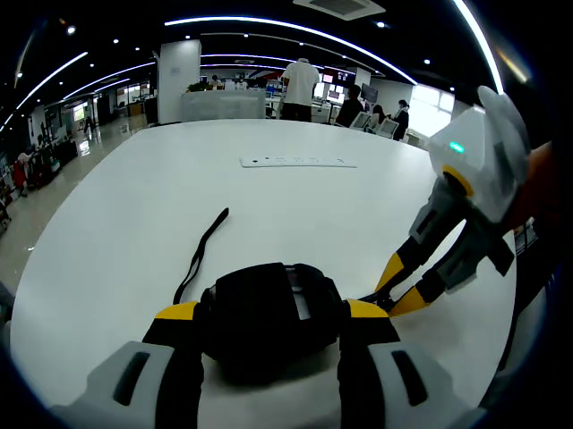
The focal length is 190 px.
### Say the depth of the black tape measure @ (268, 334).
About 0.074 m.

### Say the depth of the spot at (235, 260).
About 0.189 m.

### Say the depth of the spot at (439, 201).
About 0.127 m.

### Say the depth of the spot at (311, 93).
About 2.367 m.

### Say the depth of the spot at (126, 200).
About 0.241 m.

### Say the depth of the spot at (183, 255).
About 0.183 m.

